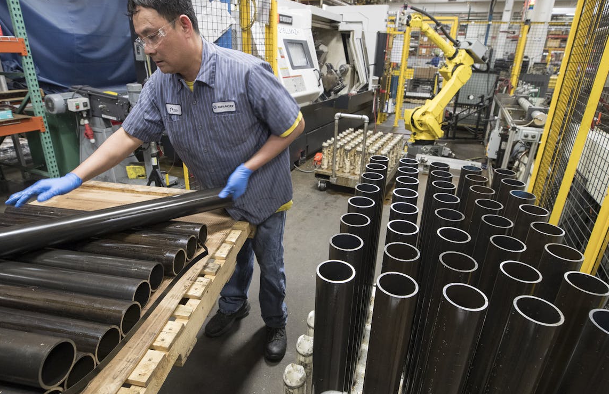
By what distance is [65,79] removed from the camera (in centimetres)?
412

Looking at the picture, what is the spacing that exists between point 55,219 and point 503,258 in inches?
58.5

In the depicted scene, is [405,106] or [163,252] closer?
[163,252]

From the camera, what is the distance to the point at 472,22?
6616mm

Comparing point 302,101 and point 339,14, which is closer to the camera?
point 302,101

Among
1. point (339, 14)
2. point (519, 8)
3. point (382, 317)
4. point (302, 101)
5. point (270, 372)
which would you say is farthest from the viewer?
point (519, 8)

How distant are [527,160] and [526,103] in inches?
54.9

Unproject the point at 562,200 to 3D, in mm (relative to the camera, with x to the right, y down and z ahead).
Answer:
(1466, 18, 1881)

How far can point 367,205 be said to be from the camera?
1345mm

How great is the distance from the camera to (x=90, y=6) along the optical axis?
4112 millimetres

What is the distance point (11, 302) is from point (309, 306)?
1.76 meters

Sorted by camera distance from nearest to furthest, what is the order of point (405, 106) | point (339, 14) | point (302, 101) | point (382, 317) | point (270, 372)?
point (382, 317), point (270, 372), point (302, 101), point (339, 14), point (405, 106)

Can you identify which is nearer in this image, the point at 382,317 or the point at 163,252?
the point at 382,317

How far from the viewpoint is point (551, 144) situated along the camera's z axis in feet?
7.71

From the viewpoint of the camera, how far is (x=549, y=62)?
10226mm

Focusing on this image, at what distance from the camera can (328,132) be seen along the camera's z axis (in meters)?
5.23

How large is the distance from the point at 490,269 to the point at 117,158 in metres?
1.62

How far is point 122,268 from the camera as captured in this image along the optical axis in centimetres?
103

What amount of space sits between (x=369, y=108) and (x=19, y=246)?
6.77 metres

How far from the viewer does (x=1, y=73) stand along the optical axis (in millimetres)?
3271

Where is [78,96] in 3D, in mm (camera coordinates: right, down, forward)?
(-2114, -951, 2997)

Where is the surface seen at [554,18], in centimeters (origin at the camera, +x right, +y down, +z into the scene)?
(1089, -779, 1397)

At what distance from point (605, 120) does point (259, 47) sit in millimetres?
3308
